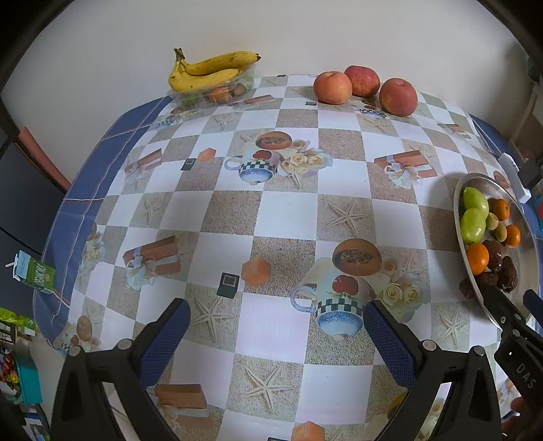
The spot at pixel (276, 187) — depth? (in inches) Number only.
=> 10.0
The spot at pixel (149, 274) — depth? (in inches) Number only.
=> 8.8
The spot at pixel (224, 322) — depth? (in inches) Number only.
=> 7.5
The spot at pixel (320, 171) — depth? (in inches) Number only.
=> 10.1
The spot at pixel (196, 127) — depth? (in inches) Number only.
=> 13.2
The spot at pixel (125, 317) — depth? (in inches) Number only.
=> 7.9
